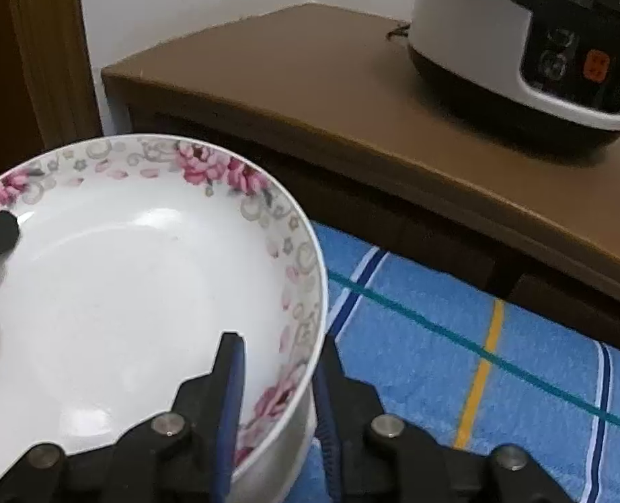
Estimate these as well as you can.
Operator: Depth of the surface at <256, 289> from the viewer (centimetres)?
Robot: around 15.3 centimetres
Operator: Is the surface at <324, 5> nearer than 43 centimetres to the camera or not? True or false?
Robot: false
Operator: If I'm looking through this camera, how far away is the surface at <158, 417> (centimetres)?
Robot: around 7.8 centimetres
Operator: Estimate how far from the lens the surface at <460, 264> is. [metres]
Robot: around 0.264 metres
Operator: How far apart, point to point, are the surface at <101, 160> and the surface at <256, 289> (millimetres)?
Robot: around 100 millimetres
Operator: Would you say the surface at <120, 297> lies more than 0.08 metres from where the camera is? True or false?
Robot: true
